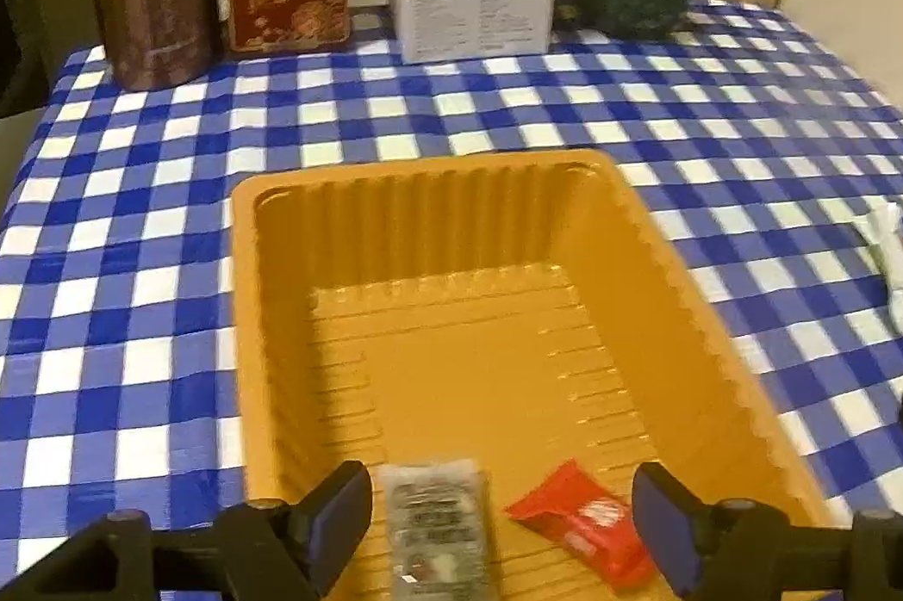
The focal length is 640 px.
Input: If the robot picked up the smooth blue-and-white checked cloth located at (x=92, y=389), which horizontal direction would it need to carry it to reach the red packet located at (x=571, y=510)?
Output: right
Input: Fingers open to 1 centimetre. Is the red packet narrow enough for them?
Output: no
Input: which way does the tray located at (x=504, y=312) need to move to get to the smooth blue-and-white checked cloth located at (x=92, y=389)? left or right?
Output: left
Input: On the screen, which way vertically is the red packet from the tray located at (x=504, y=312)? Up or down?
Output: down
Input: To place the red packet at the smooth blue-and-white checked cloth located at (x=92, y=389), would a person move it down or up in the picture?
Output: up
